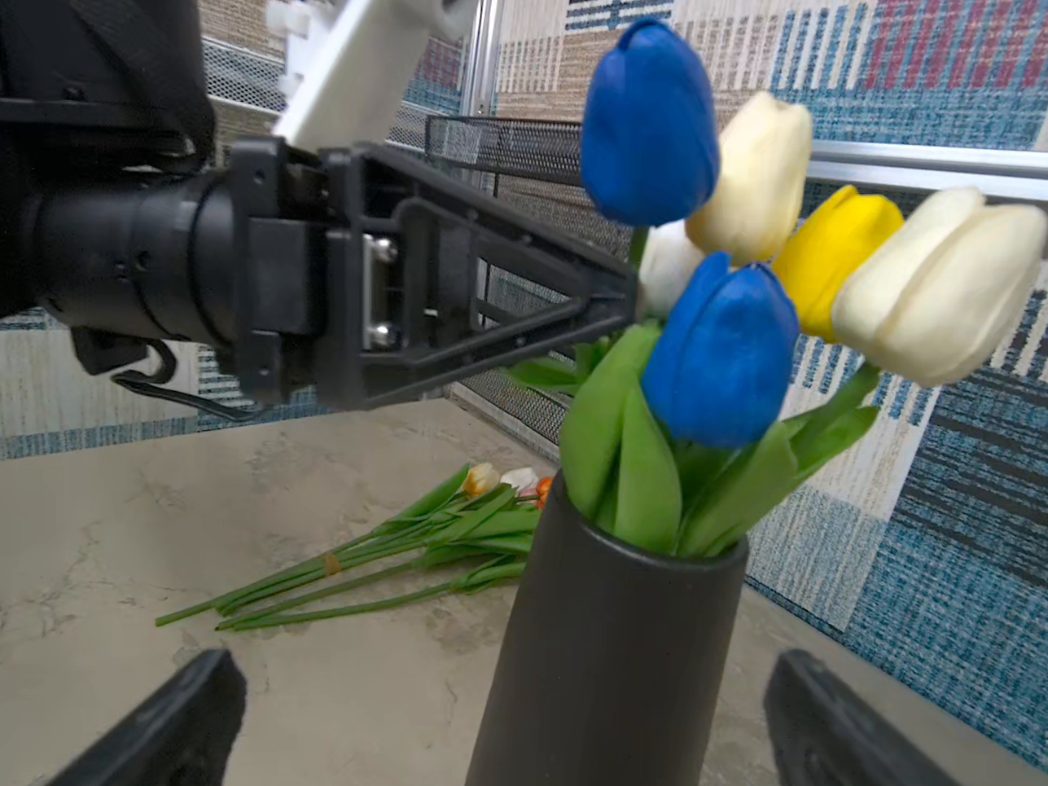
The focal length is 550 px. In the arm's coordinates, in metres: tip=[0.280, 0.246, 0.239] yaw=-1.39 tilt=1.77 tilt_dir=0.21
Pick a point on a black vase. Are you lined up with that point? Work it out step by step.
Black vase: at (591, 742)
Where the gripper would land if lowered vertically: below the image
Gap right in the image ≈ 0.045 m
Gap up in the image ≈ 0.067 m
Image right, in the arm's axes = (cos(yaw), sin(yaw)) = (cos(-1.39), sin(-1.39)) = (0.180, -0.984)
Image up, in the arm's axes = (-sin(yaw), cos(yaw)) = (0.984, 0.180)
Move = gap right · image right + gap up · image up = 0.045 · (0.180, -0.984) + 0.067 · (0.984, 0.180) = (0.074, -0.032) m
New position = tip + move = (0.280, 0.246) + (0.074, -0.032) = (0.354, 0.214) m
Distance to move = √(0.074² + (-0.032)²) = 0.081 m
Lined up (within 0.02 m)? 0.081 ≥ 0.02, so no
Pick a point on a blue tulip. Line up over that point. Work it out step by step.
Blue tulip: at (716, 375)
Where the gripper would land if lowered vertically: below the image
Gap right in the image ≈ 0.047 m
Gap up in the image ≈ 0.052 m
Image right, in the arm's axes = (cos(yaw), sin(yaw)) = (cos(-1.39), sin(-1.39)) = (0.180, -0.984)
Image up, in the arm's axes = (-sin(yaw), cos(yaw)) = (0.984, 0.180)
Move = gap right · image right + gap up · image up = 0.047 · (0.180, -0.984) + 0.052 · (0.984, 0.180) = (0.060, -0.037) m
New position = tip + move = (0.280, 0.246) + (0.060, -0.037) = (0.340, 0.209) m
Distance to move = √(0.060² + (-0.037)²) = 0.070 m
Lined up already (within 0.02 m)? 0.070 ≥ 0.02, so no
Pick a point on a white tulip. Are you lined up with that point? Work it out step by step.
White tulip: at (928, 305)
Where the gripper would land if lowered vertically: below the image
Gap right in the image ≈ 0.086 m
Gap up in the image ≈ 0.043 m
Image right, in the arm's axes = (cos(yaw), sin(yaw)) = (cos(-1.39), sin(-1.39)) = (0.180, -0.984)
Image up, in the arm's axes = (-sin(yaw), cos(yaw)) = (0.984, 0.180)
Move = gap right · image right + gap up · image up = 0.086 · (0.180, -0.984) + 0.043 · (0.984, 0.180) = (0.058, -0.077) m
New position = tip + move = (0.280, 0.246) + (0.058, -0.077) = (0.338, 0.169) m
Distance to move = √(0.058² + (-0.077)²) = 0.096 m
Lined up (within 0.02 m)? 0.096 ≥ 0.02, so no
